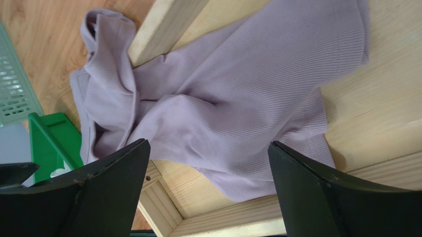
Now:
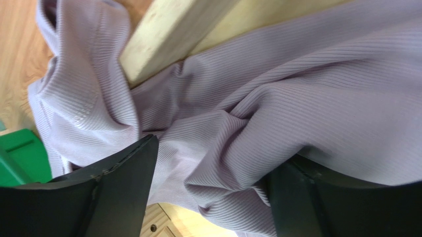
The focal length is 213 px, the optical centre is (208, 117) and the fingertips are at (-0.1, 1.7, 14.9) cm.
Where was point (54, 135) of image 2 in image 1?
[86, 100]
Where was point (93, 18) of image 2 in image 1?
[115, 29]
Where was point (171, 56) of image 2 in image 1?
[157, 50]
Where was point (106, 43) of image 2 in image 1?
[121, 43]
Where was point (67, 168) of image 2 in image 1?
[92, 128]
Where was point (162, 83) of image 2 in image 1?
[153, 67]
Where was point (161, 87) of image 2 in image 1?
[152, 70]
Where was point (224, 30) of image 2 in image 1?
[188, 36]
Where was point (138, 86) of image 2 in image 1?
[137, 67]
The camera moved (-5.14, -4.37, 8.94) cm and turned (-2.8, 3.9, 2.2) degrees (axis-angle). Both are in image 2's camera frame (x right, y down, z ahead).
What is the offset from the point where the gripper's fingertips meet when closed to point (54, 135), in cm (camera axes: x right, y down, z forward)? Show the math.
In image 1: (86, 100)
Lens distortion: small
Corrected for the turn = (86, 100) rotated by (2.8, -3.9, -2.2) degrees = (64, 94)
Parallax in y = 94 - 135 = -41 px
Pixels from centre = 94 - 117 = -23 px
Depth = (focal length * move down - pixels from centre * move ahead) / parallax = (213 * (-4.37) - (-23) * 8.94) / (-41) = (-930.81 - (-205.62)) / (-41) = -725.19 / (-41) = 17.7 cm
Right of the camera ~ -13.0 cm
Down from the camera ~ 1.5 cm
Offset = (right, down, depth) - fingertips = (-13.0, 1.5, 17.7) - (-0.1, 1.7, 14.9) = (-12.9, -0.2, 2.8) cm
Between the fingers? no
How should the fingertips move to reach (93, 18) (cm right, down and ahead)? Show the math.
In image 1: (115, 29)
Lens distortion: small
Corrected for the turn = (115, 29) rotated by (2.8, -3.9, -2.2) degrees = (91, 17)
Parallax in x = 91 - 93 = -2 px, too small to triangulate
Estimated depth ~ 13.1 cm
Right of the camera = (x - centre x) * depth / focal length = (93 - 208) * 13.1 / 213 = -7.1 cm
Down from the camera = (y - centre y) * depth / focal length = (18 - 117) * 13.1 / 213 = -6.1 cm
Offset = (right, down, depth) - fingertips = (-7.1, -6.1, 13.1) - (-0.1, 1.7, 14.9) = (-7.0, -7.8, -1.8) cm
Between the fingers? no
